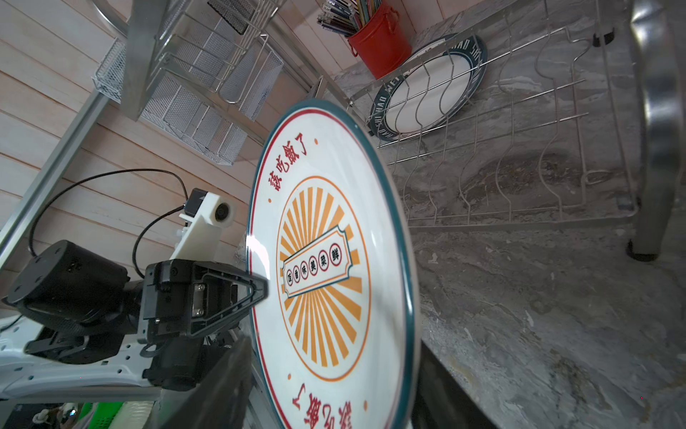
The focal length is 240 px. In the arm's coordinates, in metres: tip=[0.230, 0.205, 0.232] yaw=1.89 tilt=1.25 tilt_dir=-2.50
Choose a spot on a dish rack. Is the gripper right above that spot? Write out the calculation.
Dish rack: pixel (532, 161)
Going straight down, the gripper lands at: (363, 354)
Offset right in the picture: about 0.116 m
Offset up in the picture: about 0.182 m
Picture right, in the arm's axes = (cos(yaw), sin(yaw)) = (cos(1.89), sin(1.89)) = (-0.314, 0.949)
Picture up, in the arm's axes = (-sin(yaw), cos(yaw)) = (-0.949, -0.314)
Move = offset right * picture right + offset up * picture up = 0.116 * (-0.314, 0.949) + 0.182 * (-0.949, -0.314) = (-0.209, 0.053) m
Goal = tip + move = (0.230, 0.205) + (-0.209, 0.053) = (0.021, 0.258) m
Length of the move = sqrt((-0.209)^2 + 0.053^2) = 0.216 m
Lined up (within 0.02 m)? 0.216 >= 0.02, so no
